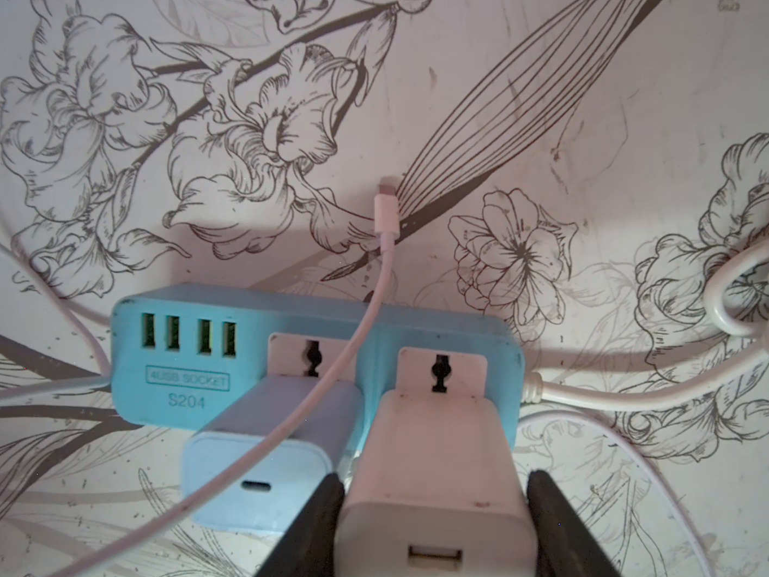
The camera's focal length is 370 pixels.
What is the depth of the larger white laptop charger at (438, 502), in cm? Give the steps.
Real size ≈ 4.1 cm
Opposite edges: (346, 496), (527, 508)
Apparent size = √((527 - 346)² + (508 - 496)²) = 181 px
Depth = focal length · real size / apparent size = 370 · 4.1 / 181 = 8.4 cm
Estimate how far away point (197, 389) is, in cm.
14.2
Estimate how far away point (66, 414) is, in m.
0.179
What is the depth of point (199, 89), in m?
0.158
